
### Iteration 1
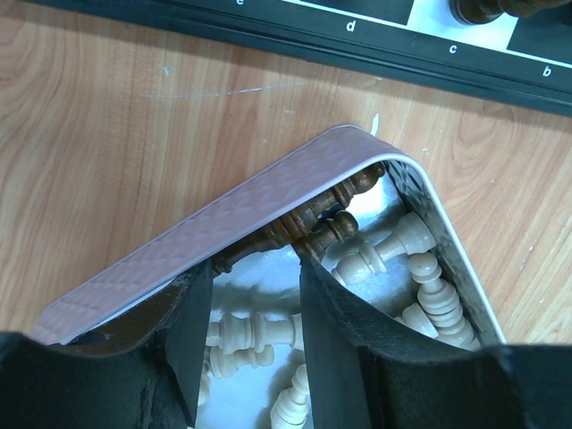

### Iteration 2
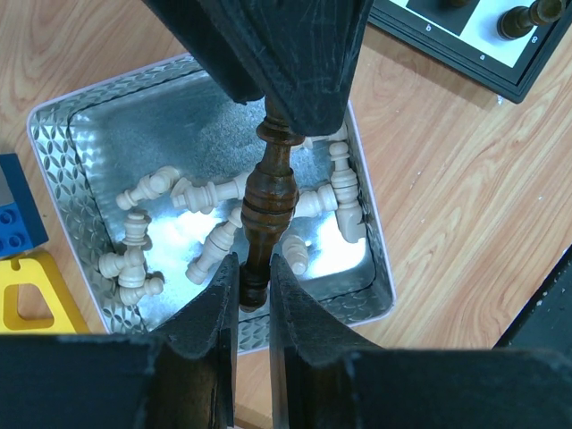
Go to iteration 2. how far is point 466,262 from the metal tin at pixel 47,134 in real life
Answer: 282 millimetres
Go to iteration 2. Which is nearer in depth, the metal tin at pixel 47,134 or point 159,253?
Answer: The metal tin at pixel 47,134
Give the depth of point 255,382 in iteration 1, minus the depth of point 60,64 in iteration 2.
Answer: -42 millimetres
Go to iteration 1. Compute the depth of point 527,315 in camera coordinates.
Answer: 204 millimetres
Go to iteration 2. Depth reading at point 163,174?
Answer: 234 millimetres
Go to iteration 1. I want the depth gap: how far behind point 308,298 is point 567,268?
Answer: 76 millimetres
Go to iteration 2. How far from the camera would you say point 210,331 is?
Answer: 78 millimetres
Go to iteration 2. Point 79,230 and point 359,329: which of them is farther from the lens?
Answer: Point 359,329
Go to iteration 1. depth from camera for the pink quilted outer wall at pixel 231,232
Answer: 120 millimetres
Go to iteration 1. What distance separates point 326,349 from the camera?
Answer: 92 millimetres
